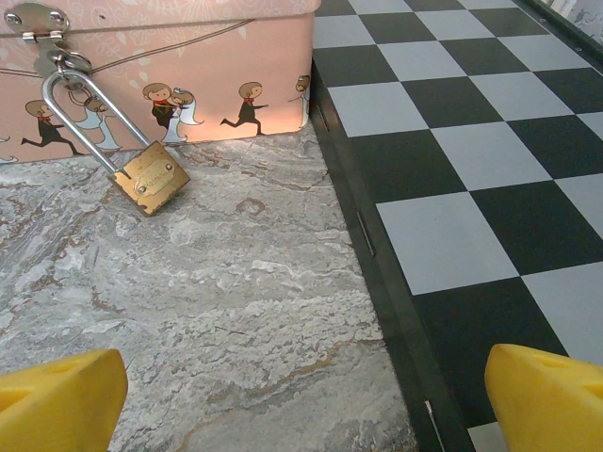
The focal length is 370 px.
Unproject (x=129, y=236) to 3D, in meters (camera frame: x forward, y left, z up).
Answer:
(0.178, 0.084, -0.005)

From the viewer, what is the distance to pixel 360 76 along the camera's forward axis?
0.646ft

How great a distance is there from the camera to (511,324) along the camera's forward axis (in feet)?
0.379

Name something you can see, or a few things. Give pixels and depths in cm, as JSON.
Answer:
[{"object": "small brass padlock", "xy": [151, 179], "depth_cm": 17.9}, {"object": "black-and-white chessboard", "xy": [471, 141], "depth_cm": 16.8}, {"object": "pink tin box", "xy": [188, 56], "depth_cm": 17.5}]

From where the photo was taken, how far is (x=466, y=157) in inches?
6.36

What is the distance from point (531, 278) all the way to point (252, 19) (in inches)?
6.21

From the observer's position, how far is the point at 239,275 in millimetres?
168

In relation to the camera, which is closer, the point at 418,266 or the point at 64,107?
the point at 418,266

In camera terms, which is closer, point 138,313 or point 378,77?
point 138,313

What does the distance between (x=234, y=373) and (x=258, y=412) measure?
0.017 meters

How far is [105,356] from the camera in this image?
0.086 meters

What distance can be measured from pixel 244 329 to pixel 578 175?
15.7 cm

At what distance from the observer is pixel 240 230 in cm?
18.3

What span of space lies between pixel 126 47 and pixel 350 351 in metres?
0.165

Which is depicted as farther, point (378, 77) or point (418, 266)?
point (378, 77)

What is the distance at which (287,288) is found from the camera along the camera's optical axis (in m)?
0.165

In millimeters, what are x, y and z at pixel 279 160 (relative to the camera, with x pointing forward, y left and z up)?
(214, 14, 38)

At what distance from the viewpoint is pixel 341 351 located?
0.488 feet
